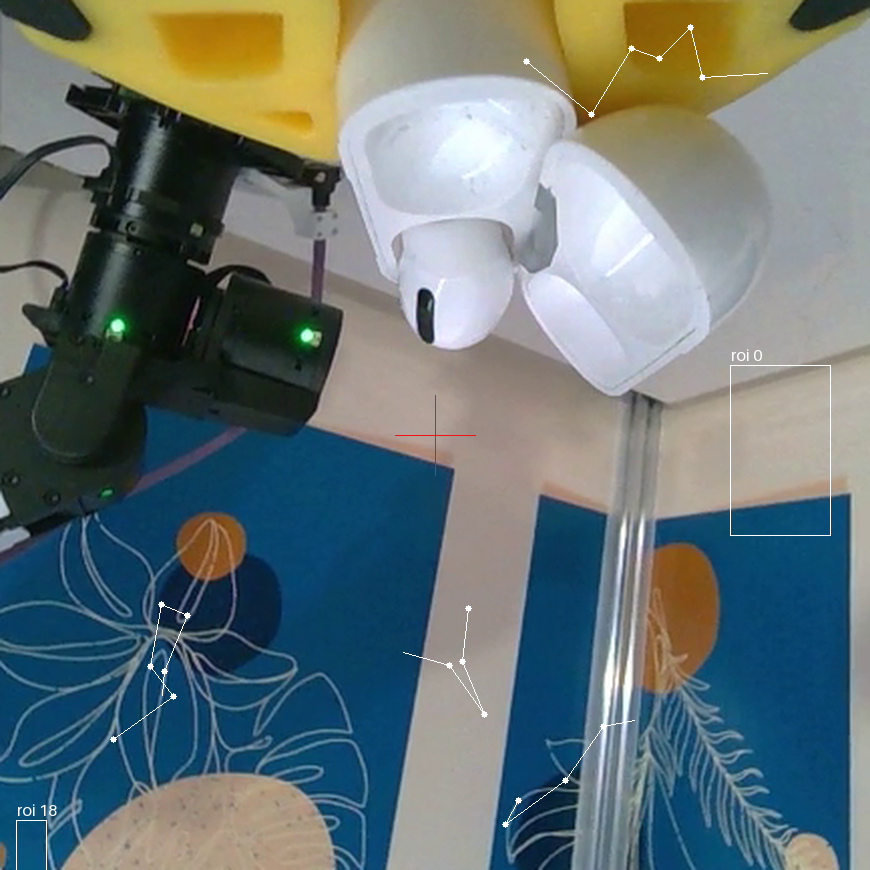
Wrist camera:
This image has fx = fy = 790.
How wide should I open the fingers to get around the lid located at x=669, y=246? 0.021 m
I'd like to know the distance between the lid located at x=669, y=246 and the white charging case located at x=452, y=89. 0.021 m
